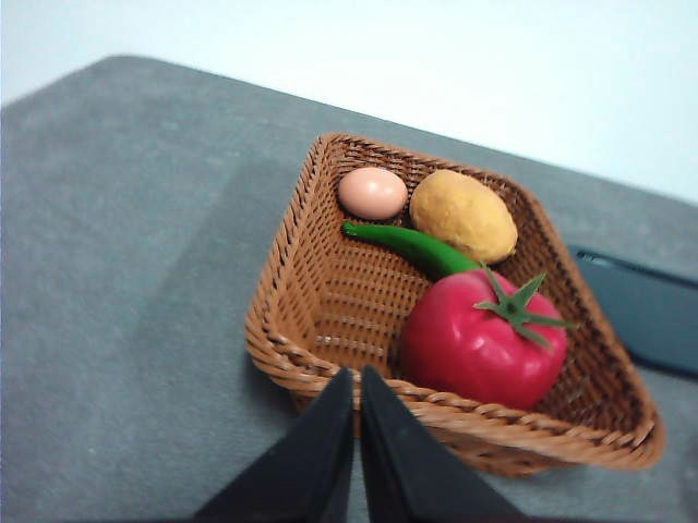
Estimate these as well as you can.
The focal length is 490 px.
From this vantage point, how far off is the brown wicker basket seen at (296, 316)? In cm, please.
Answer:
26.2 cm
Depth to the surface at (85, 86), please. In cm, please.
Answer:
51.9 cm
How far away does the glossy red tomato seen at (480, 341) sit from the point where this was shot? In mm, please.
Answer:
224 mm
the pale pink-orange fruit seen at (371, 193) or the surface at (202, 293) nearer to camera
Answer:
the surface at (202, 293)
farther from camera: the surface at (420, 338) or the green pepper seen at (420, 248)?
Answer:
the green pepper seen at (420, 248)
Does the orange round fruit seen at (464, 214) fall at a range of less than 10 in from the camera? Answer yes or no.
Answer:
no
